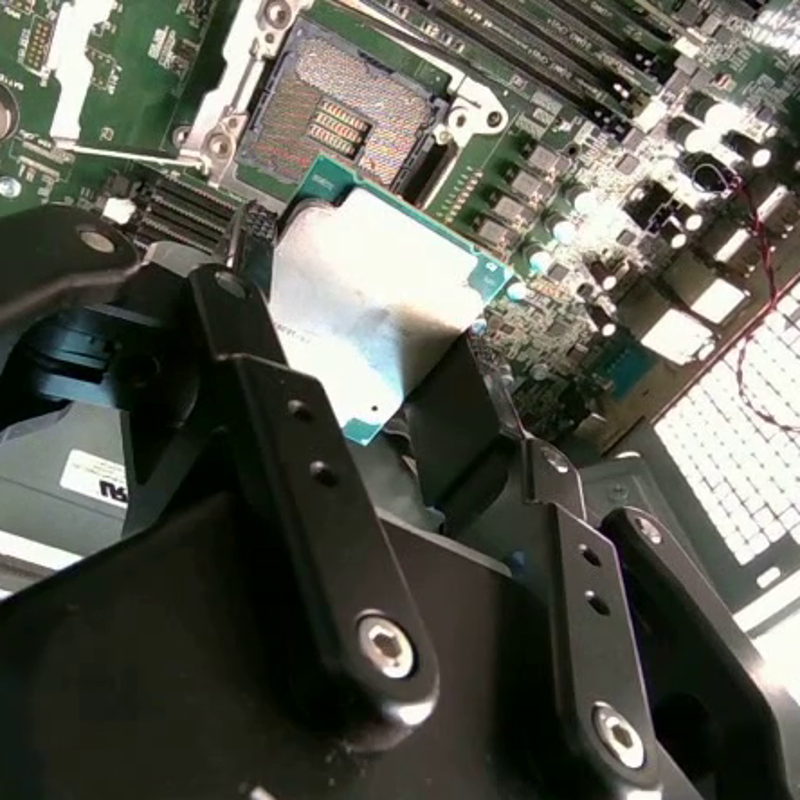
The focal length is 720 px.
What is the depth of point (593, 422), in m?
0.308
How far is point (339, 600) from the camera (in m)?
0.069
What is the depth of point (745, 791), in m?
0.092
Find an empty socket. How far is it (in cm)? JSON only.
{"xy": [337, 109], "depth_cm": 25.0}
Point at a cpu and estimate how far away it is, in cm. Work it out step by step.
Location: (382, 298)
Edge pixels: (273, 251), (436, 358)
Apparent span = √((436 - 273)² + (358 - 251)²) = 195 px
Actual span ≈ 4.3 cm
Distance from the camera = focal length · actual span / apparent span = 720 · 4.3 / 195 = 15.9 cm
